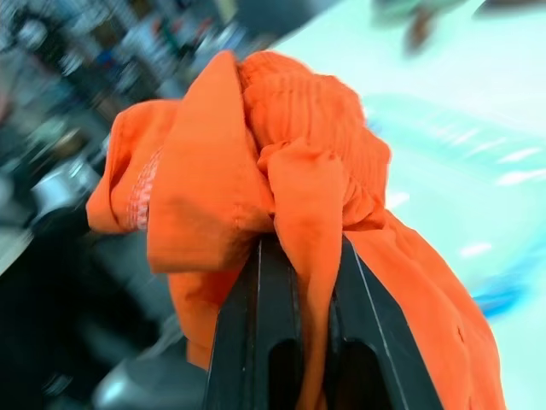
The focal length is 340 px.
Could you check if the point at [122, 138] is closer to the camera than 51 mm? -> No.
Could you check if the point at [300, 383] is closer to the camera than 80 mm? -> Yes.
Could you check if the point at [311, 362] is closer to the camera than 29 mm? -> No.
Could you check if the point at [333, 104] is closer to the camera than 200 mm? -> Yes.
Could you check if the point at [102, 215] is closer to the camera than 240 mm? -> Yes.
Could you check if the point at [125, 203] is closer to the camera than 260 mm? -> Yes.
